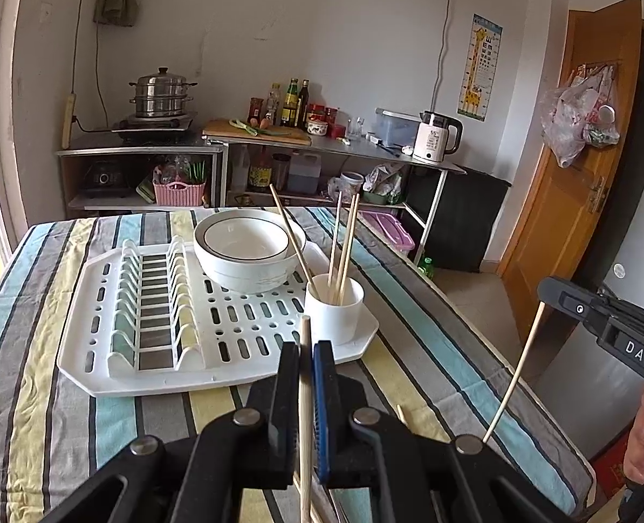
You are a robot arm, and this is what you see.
What is the Euclidean distance between the white drying rack @ (223, 326) and the pale chopstick @ (305, 434)? Give it in centimeters.
30.3
What is the Euclidean distance between the surface at (374, 72) and the surface at (55, 158)? Give it in centimeters.
160.4
What is the Euclidean distance between the striped tablecloth @ (40, 412) and the white cup @ (336, 310)? Give it in centimeters.
34.9
What is the Euclidean distance between the surface at (514, 415) and the surface at (416, 61)? Give it in centimeters.
182.3
What is the Euclidean distance between the surface at (423, 453) and the surface at (517, 90)? Give it in centimeters.
237.5
How far back is the white cup @ (336, 310) relative to the pale chopstick @ (305, 434), as seen by the camera? Give it in centimeters.
25.0
For this image, determine the depth of the striped tablecloth @ (40, 412). Give it in centimeters.
21.9
